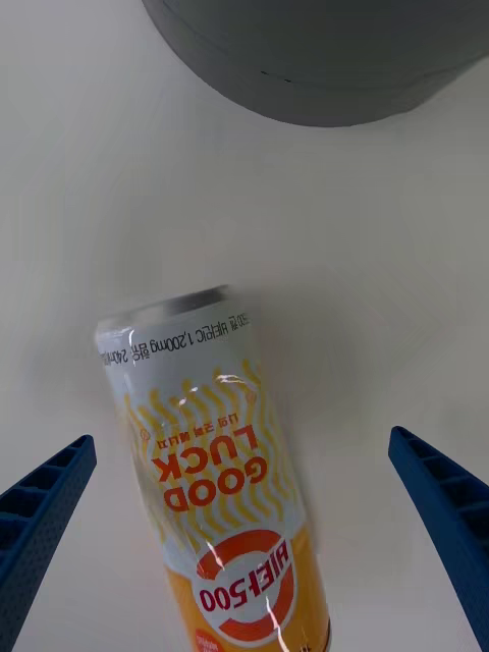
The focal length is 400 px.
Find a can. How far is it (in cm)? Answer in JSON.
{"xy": [208, 479], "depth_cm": 12.1}
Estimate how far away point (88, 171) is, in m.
0.160
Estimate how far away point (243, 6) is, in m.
0.098
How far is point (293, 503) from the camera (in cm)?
13.7
